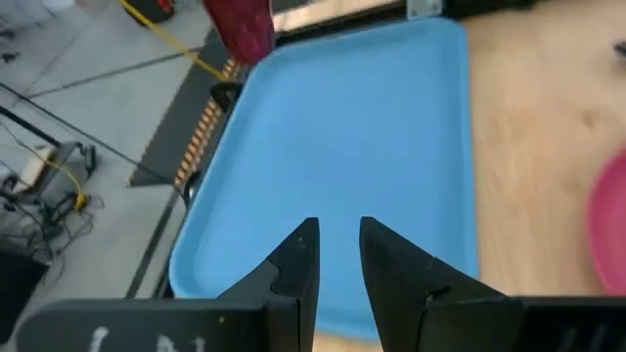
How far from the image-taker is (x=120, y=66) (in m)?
3.390

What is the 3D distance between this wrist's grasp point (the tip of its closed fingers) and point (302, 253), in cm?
3.5

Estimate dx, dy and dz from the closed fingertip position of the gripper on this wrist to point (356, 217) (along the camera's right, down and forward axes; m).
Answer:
(0.036, 0.025, 0.252)

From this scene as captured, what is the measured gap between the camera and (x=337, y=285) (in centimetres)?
32.7

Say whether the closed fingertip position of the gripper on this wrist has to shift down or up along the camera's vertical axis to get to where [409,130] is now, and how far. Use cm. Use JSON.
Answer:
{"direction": "up", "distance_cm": 8.0}

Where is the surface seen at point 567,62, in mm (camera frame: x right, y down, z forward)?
(293, -136, 365)

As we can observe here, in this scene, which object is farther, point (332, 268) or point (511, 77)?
point (511, 77)

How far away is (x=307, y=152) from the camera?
0.445 metres

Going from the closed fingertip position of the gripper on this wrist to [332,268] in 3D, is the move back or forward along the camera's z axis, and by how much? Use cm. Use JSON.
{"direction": "forward", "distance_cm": 23.0}

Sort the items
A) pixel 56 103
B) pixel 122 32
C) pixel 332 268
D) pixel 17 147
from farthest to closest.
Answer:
pixel 122 32 > pixel 56 103 > pixel 17 147 > pixel 332 268

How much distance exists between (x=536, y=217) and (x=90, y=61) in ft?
16.059

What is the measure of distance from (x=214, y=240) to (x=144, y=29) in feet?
14.021

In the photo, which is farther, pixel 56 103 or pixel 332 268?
pixel 56 103

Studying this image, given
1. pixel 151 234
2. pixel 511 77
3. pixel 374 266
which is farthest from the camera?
pixel 151 234

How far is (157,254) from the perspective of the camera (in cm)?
167.2

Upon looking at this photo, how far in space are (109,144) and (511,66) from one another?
2.889m

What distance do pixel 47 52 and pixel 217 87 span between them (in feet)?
18.554

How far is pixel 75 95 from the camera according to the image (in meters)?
3.436

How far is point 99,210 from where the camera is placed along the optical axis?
2098 millimetres

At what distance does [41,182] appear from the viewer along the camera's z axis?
237.8cm

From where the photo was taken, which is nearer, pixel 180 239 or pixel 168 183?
pixel 180 239

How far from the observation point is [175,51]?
9.953 feet

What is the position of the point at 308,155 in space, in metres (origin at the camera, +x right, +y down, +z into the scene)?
(-0.010, -0.032, 0.441)

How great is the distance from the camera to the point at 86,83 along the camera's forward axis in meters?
3.501

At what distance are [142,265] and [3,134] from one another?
2680 mm

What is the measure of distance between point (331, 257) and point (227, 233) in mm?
154

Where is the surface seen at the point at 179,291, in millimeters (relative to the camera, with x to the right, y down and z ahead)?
(-162, 134, 374)
